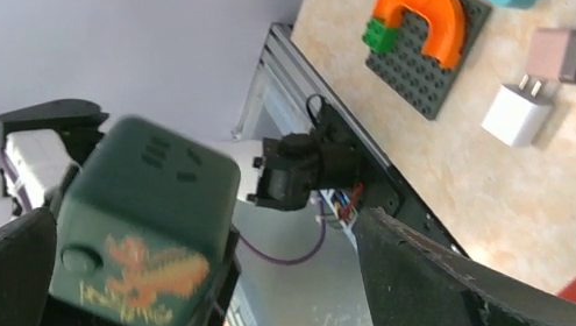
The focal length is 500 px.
Operator: what is distance of pixel (263, 233) to the camera
Use m.
Robot: The range from the camera to pixel (263, 233) is 0.918 meters.
Operator: What's the camera depth reading for pixel (548, 286), in m?
Robot: Measured from the camera, pixel (548, 286) is 0.472 meters away.
Operator: Which lies at a shorter distance from the camera: pixel (203, 309) or pixel (15, 93)?
Robot: Comparing pixel (203, 309) and pixel (15, 93), the smaller distance from the camera belongs to pixel (203, 309).
Operator: Looking at this photo, what's the depth of pixel (429, 83), in m?
Robot: In camera coordinates, pixel (429, 83) has a depth of 0.558 meters.
Operator: Estimate, in the real 3D scene, the distance from pixel (25, 302) to pixel (548, 286). Use m.
Robot: The actual distance between pixel (25, 302) and pixel (548, 286) is close to 0.465 meters.
Operator: What's the depth of pixel (332, 160) in this frame, in m?
Robot: The distance from the camera to pixel (332, 160) is 0.641 meters.
Operator: how far away is pixel (25, 302) from the camera in this shot
Use m.
Robot: The depth of pixel (25, 302) is 0.114 meters.
Operator: Pixel (203, 309) to pixel (263, 233), how far, in m?
Robot: In the real scene, pixel (203, 309) and pixel (263, 233) are separated by 0.730 meters, point to point.
